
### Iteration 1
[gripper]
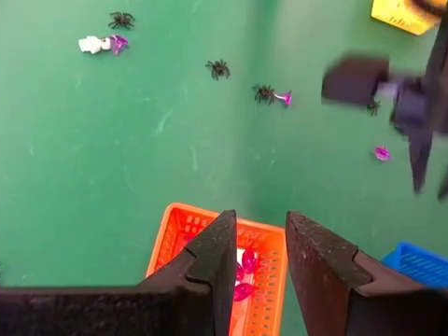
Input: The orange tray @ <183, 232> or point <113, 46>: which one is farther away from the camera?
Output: point <113, 46>
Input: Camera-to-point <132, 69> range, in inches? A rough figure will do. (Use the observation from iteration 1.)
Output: 15
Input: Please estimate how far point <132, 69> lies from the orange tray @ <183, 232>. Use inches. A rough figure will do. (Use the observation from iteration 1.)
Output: 8

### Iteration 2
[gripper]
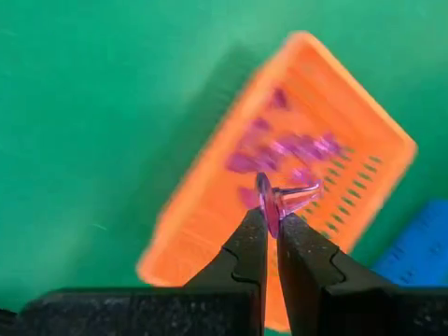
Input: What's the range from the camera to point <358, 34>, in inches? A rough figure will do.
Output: 9
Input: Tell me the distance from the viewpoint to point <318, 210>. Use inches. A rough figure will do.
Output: 9

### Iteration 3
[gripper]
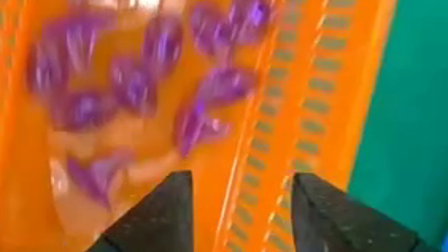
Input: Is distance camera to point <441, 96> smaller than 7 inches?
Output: Nope.

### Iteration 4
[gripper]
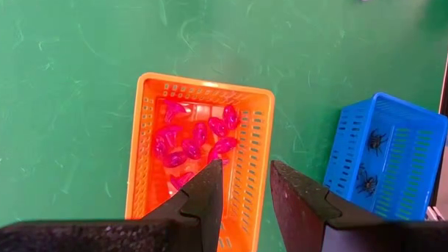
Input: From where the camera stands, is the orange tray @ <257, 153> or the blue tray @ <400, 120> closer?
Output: orange tray

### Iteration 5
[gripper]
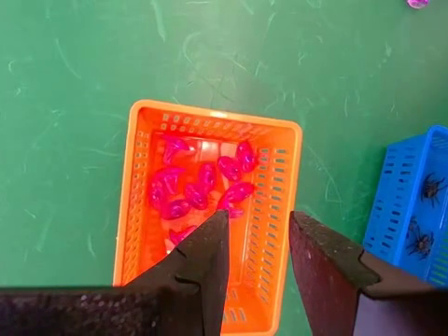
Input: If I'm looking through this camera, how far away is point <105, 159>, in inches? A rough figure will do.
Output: 9
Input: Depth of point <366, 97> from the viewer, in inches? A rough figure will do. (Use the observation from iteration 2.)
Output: 7
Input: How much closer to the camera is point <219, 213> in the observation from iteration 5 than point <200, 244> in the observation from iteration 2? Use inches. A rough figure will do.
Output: 4
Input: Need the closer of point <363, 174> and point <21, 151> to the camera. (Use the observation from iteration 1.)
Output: point <21, 151>
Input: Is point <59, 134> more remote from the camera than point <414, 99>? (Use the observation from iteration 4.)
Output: Nope.
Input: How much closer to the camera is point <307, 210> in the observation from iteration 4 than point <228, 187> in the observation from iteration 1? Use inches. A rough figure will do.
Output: 11
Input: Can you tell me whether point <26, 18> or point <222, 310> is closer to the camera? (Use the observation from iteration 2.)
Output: point <222, 310>
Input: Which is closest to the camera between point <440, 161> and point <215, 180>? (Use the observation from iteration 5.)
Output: point <215, 180>
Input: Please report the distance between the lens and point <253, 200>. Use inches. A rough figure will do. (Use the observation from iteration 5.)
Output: 10
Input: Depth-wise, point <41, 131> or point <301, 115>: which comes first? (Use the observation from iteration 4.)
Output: point <41, 131>
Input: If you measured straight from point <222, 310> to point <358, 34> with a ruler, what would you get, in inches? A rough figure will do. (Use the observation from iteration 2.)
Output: 9
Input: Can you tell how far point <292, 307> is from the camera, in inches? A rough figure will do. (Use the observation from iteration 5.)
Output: 11
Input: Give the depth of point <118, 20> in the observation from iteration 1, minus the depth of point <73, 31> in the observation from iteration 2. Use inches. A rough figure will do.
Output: 9
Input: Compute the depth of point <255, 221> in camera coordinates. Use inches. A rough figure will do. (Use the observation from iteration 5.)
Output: 10
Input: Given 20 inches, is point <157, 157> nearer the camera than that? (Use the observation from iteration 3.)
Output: Yep.
